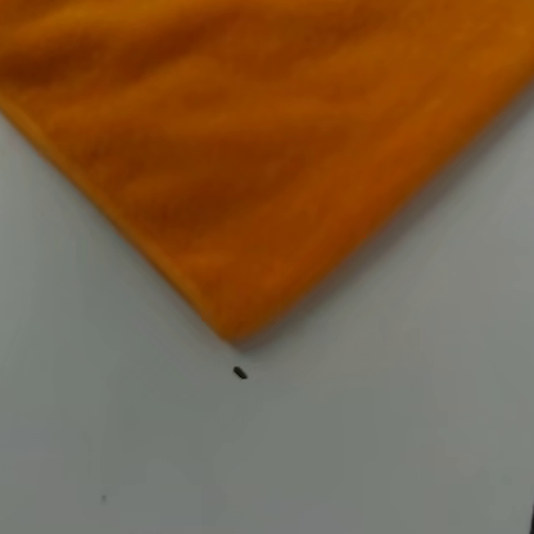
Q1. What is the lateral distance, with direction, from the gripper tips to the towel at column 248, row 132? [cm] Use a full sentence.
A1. The horizontal offset in the image from the tool tip to the towel is 1.7 cm to the right.

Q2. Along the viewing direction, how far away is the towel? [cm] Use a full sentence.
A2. The camera sees the towel at a depth of 32.4 cm.

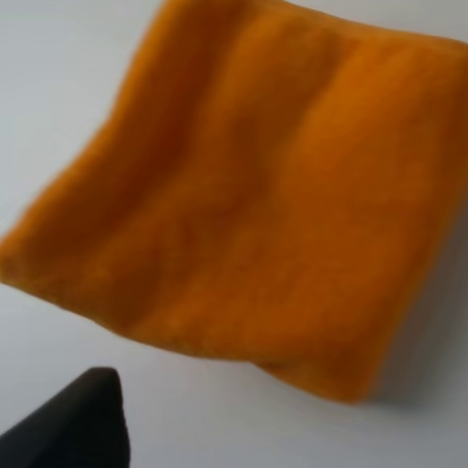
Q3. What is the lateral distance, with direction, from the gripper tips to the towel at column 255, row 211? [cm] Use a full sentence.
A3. The horizontal offset in the image from the tool tip to the towel is 2.5 cm to the left.

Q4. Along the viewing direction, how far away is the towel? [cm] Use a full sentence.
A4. The camera sees the towel at a depth of 27.7 cm.

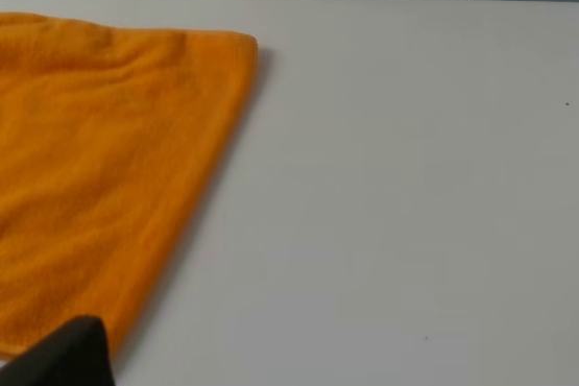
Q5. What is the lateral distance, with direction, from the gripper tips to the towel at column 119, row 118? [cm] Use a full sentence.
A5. The horizontal offset in the image from the tool tip to the towel is 17.8 cm to the left.

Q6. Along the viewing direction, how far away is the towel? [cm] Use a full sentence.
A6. The camera sees the towel at a depth of 52.2 cm.

